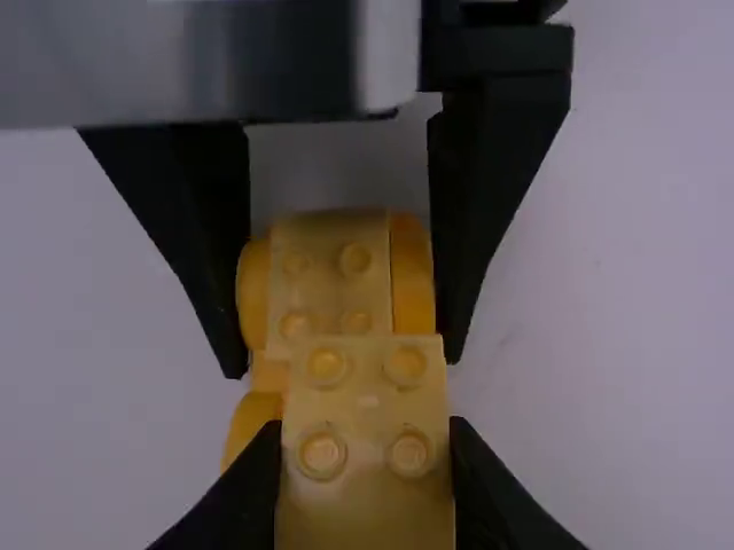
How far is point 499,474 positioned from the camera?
67 mm

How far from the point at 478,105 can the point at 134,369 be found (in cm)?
13.6

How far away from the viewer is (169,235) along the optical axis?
0.106 m

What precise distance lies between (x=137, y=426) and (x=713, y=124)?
0.236 m

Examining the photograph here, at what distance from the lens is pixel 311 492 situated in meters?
0.081

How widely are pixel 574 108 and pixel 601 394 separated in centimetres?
10.9

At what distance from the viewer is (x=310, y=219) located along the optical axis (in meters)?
0.118

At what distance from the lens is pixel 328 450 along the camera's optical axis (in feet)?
0.271

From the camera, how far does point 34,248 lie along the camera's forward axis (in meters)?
0.166

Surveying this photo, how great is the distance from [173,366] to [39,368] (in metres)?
0.047

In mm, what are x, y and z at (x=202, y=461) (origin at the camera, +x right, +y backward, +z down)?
(-53, -142, 58)

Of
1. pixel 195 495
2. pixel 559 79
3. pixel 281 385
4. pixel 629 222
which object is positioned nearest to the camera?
pixel 559 79

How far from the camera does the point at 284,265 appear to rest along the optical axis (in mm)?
114

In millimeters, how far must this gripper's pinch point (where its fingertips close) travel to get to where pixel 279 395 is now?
32

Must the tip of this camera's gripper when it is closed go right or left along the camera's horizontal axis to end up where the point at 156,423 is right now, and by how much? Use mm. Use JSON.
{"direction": "left", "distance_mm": 70}

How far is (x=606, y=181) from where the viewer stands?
6.52 inches

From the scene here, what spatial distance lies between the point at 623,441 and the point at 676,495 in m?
0.020

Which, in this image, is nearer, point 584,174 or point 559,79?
point 559,79

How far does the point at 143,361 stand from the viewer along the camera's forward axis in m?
0.152

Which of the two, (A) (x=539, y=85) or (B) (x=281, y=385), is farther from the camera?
(B) (x=281, y=385)

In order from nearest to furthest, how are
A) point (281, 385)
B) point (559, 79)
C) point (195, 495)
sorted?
1. point (559, 79)
2. point (281, 385)
3. point (195, 495)

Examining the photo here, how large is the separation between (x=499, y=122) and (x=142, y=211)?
0.080 metres

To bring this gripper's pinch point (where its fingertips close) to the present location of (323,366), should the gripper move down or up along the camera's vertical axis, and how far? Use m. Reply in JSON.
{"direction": "up", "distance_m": 0.018}

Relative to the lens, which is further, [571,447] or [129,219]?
[129,219]

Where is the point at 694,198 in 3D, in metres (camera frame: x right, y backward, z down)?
(0.119, -0.163, -0.030)

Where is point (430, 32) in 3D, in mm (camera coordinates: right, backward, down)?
(12, -85, -47)

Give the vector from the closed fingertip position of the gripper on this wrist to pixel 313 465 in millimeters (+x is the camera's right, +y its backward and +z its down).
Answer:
(-11, 13, -1)
